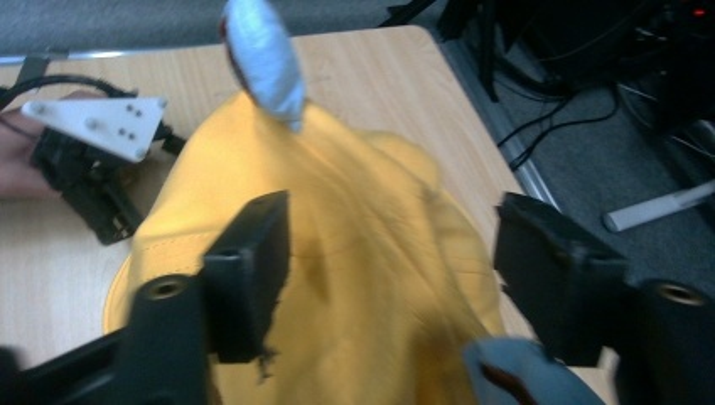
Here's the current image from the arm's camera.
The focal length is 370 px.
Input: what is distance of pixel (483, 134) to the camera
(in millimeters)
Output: approx. 515mm
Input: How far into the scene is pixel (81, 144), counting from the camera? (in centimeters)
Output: approx. 26.5cm
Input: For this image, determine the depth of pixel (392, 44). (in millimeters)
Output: approx. 554mm
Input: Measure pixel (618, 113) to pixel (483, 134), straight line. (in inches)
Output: approx. 56.6in
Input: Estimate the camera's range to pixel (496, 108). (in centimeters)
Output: approx. 141.5cm
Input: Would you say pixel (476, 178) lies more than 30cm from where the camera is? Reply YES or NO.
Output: YES
